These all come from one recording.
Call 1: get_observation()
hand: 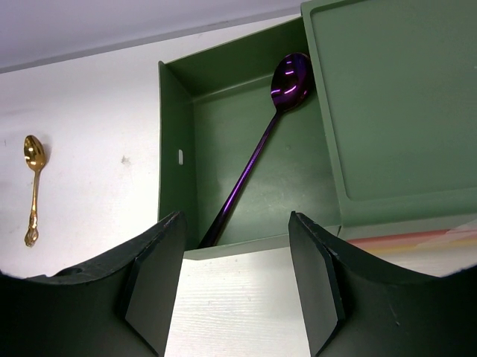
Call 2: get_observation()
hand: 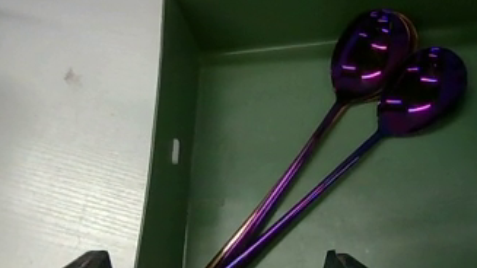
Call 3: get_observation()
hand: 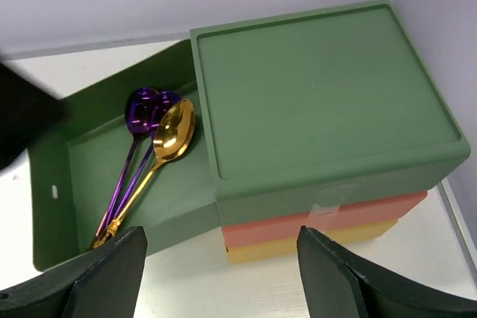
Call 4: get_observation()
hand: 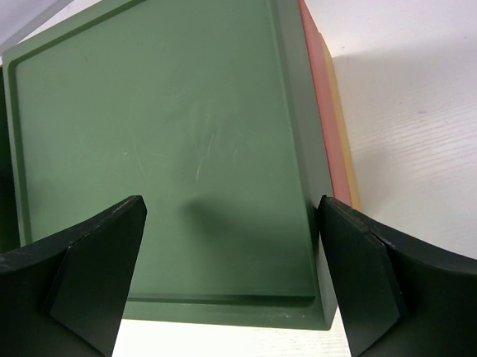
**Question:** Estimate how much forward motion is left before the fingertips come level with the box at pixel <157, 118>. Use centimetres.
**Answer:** 4.1

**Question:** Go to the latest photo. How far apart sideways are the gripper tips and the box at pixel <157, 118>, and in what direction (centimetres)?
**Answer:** left by 3.6

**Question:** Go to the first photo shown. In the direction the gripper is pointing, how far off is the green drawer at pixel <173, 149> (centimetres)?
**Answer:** 10.8

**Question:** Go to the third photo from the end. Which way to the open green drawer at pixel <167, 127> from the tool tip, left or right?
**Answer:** left

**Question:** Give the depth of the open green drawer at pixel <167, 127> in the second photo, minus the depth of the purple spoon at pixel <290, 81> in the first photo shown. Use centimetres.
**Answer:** 4.1

